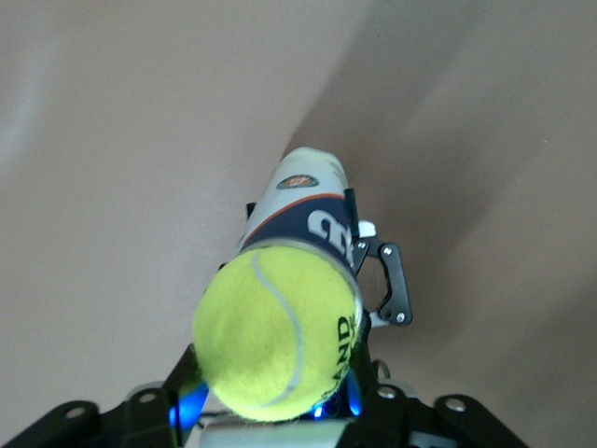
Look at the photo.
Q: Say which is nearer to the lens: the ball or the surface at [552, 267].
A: ball
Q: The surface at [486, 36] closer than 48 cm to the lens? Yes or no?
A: Yes
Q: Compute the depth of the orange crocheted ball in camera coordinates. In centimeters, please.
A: Orange crocheted ball not visible
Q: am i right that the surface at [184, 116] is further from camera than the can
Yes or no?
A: Yes
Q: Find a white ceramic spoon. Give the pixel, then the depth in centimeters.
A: Not in frame
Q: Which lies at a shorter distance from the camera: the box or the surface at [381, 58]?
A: Not in frame
